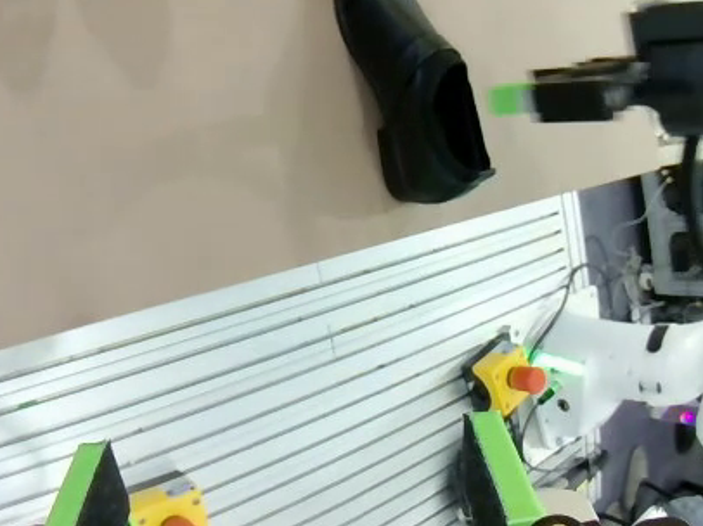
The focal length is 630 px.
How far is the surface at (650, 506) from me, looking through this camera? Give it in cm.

269.7 centimetres

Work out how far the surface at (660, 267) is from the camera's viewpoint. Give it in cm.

260.1 centimetres

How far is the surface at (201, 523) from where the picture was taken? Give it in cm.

57.0 centimetres

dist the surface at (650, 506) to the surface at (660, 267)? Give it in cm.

116.8 centimetres

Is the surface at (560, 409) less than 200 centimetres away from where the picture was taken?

yes

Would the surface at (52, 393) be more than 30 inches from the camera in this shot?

no

